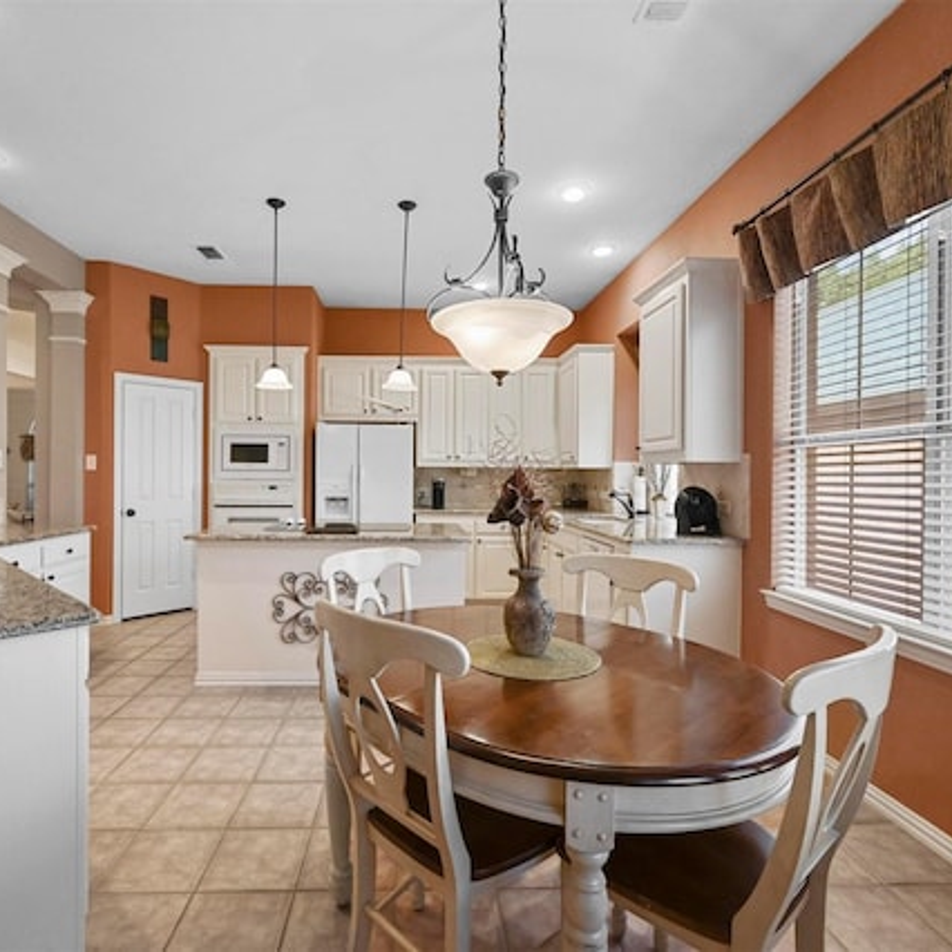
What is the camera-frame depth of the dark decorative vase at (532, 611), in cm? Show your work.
Edge pixels: (530, 566), (530, 657)
Physical size parallel to the image plane ≈ 23.4 cm
Size in the image = 657 - 566 = 91 px
Focal length ≈ 580 px
Distance from the camera = focal length × physical size / size in the image = 580 × 23.4 / 91 = 149.1 cm
